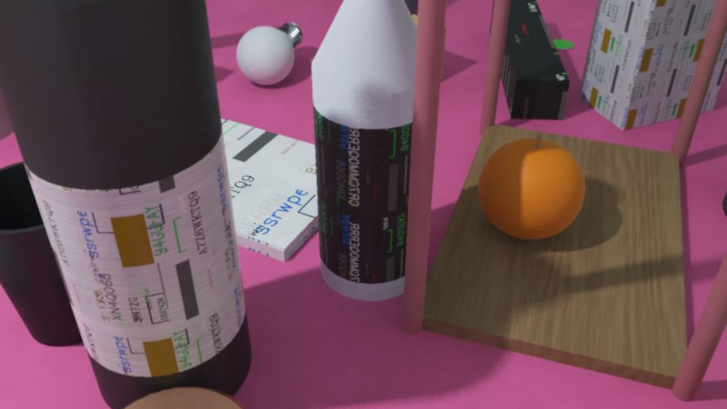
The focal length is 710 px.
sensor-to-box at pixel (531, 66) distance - 25.6 in
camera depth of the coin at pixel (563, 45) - 30.8 in
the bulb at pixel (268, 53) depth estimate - 26.3 in
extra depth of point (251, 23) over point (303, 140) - 8.4 in
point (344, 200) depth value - 16.4 in
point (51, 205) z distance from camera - 12.0 in
